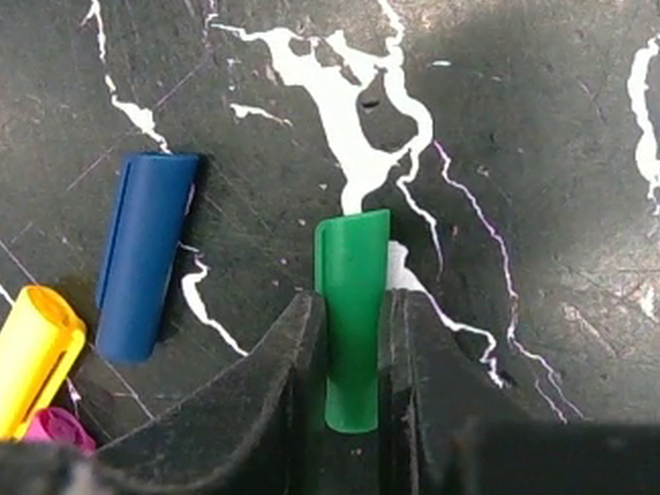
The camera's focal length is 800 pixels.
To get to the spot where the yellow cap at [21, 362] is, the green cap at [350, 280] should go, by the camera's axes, 6.3 centimeters left, 1.6 centimeters down and 0.9 centimeters forward.
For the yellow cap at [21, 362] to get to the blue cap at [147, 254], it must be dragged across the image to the right.
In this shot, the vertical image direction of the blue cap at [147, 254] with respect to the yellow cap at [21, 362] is up.
